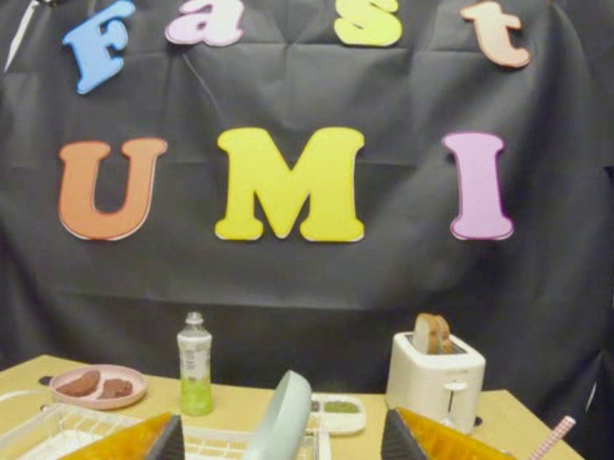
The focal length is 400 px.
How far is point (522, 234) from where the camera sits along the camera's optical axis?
933 mm

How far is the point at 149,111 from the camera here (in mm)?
944

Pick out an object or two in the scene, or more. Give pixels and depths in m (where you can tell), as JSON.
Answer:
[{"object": "thin pink striped handle", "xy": [552, 439], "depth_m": 0.294}, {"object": "white wire basket", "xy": [56, 453]}]

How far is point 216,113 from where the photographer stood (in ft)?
3.123

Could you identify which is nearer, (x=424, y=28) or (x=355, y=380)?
(x=355, y=380)

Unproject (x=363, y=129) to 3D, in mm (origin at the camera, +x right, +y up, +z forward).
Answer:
(139, 286, 962)

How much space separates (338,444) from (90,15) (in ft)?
4.763

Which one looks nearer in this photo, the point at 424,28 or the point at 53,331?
the point at 53,331

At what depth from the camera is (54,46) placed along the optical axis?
942 mm

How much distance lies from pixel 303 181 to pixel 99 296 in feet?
1.961

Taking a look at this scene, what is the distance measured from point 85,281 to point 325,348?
24.56 inches

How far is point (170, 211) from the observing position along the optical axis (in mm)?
927

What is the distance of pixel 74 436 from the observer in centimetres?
43.6

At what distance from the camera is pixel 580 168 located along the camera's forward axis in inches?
35.98

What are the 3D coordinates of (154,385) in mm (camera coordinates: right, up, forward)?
(-319, -370, 741)

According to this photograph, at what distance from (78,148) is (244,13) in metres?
0.630

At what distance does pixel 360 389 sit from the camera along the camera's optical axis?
2.907 ft

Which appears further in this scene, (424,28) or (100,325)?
(424,28)
